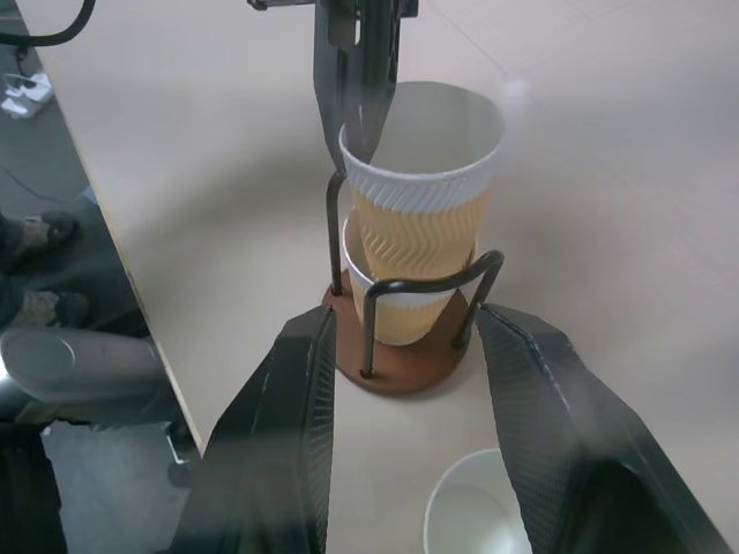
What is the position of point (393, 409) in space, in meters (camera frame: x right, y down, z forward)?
(0.019, 0.085, 0.291)

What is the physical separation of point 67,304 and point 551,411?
127.0 centimetres

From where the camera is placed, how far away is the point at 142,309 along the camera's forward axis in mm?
323

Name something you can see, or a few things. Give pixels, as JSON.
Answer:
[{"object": "wire cup holder", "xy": [400, 346]}]

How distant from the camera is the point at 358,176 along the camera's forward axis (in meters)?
0.188

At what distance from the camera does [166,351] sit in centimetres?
30.9

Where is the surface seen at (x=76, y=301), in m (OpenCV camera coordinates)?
(-0.706, 0.062, 1.111)

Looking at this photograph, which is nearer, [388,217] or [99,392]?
[388,217]

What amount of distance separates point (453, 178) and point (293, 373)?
0.125m

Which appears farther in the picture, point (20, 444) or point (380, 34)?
point (20, 444)

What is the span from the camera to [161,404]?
521 mm

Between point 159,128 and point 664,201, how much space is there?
44.2 cm

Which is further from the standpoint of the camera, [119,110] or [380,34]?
[119,110]

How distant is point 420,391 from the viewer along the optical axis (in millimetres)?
296

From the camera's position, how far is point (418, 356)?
0.303 m

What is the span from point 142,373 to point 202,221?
0.735 ft

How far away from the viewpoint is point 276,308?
0.323 metres

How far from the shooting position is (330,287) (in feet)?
1.066
